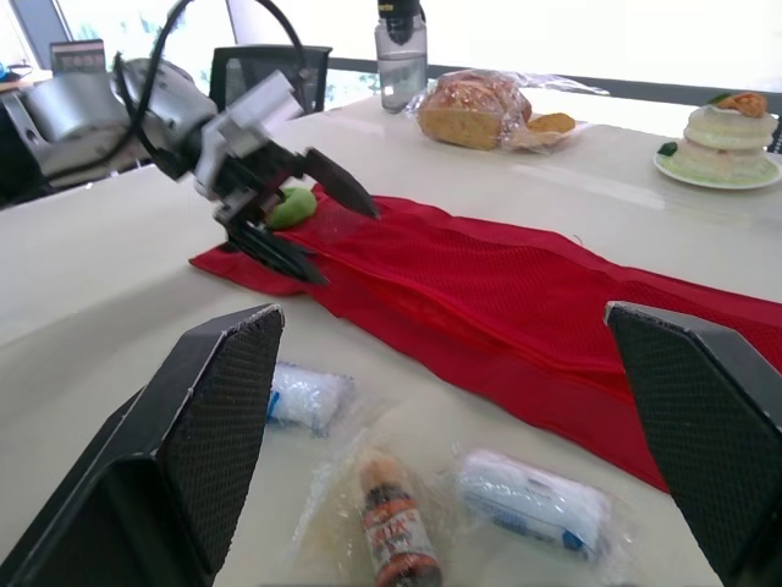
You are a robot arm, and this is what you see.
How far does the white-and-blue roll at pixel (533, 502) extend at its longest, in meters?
Around 0.067 meters
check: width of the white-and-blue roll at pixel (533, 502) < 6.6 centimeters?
Yes
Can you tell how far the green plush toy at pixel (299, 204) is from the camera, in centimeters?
Around 45.6 centimeters
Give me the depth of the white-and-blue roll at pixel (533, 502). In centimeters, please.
Around 21.2 centimeters
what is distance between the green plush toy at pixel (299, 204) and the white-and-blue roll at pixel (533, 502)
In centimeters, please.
Around 33.8 centimeters
